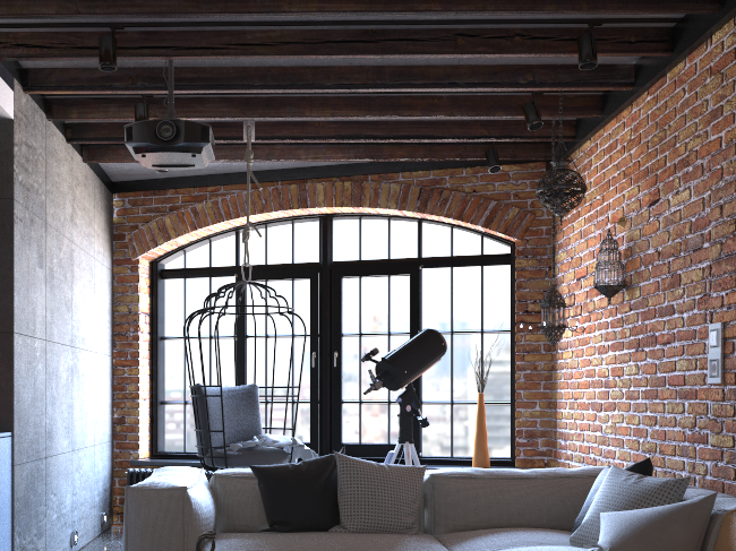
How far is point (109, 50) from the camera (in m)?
4.572
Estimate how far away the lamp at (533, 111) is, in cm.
559.0
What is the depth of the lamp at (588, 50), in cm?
456.6
